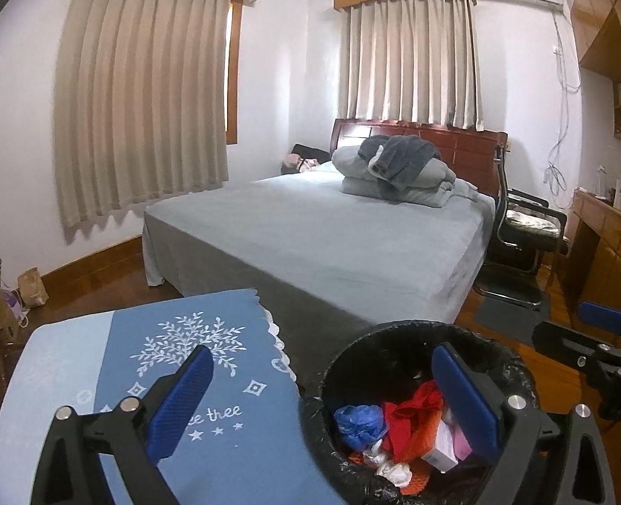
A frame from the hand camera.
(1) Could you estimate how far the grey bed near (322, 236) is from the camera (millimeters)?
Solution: approximately 1001 millimeters
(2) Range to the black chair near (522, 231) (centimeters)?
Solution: approximately 120.6 centimeters
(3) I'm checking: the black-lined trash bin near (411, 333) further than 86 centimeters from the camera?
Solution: no
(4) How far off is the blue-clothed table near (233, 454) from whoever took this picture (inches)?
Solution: approximately 9.7 inches
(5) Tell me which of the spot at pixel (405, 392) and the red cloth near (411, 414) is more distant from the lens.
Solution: the spot at pixel (405, 392)
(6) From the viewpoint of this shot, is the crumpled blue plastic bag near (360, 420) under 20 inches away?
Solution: yes
